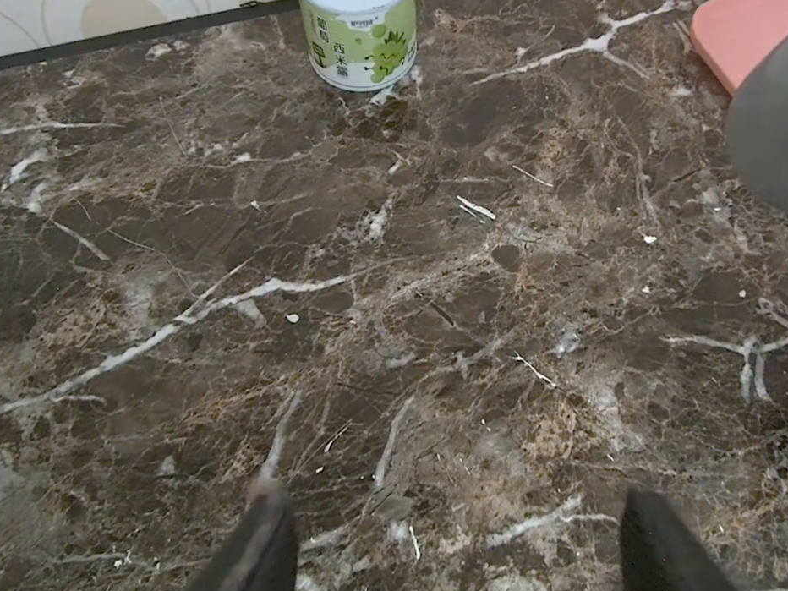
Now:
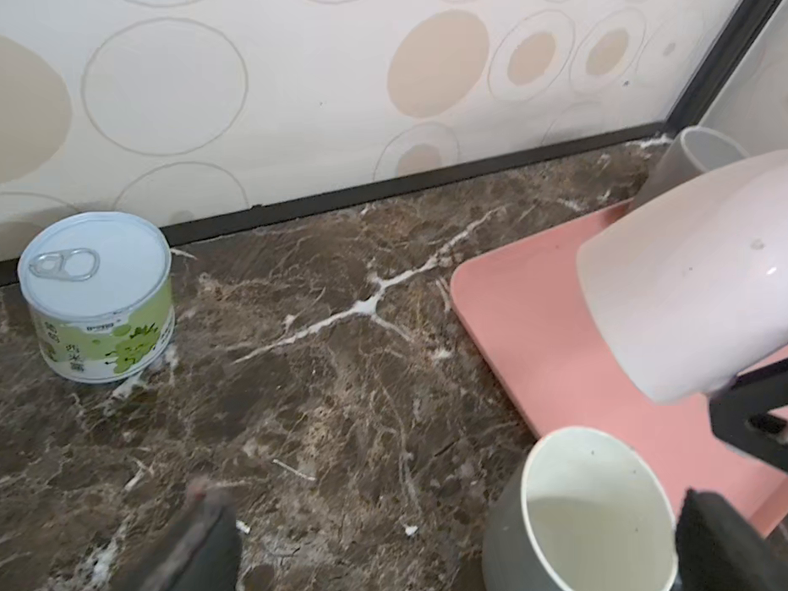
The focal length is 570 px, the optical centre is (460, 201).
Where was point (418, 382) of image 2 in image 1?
[654, 115]
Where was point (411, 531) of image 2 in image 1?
[650, 240]
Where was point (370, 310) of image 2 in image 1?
[602, 47]
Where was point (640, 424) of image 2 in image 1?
out of view
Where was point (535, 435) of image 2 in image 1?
out of view
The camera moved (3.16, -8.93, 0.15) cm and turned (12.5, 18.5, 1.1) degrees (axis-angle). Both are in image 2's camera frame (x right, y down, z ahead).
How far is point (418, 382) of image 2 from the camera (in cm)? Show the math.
In image 1: (654, 115)
Lens distortion: small, but non-square pixels can throw off triangulation
Depth ≈ 40.6 cm
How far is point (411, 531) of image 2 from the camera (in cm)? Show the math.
In image 1: (650, 240)
Lens distortion: small, but non-square pixels can throw off triangulation
Depth ≈ 34.0 cm
